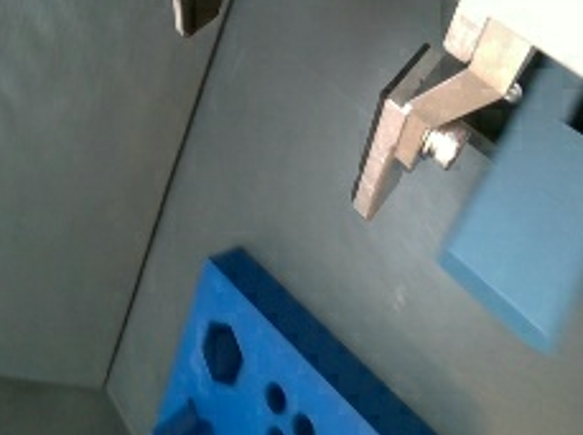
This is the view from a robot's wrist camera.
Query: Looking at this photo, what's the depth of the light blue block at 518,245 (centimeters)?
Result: 17.7
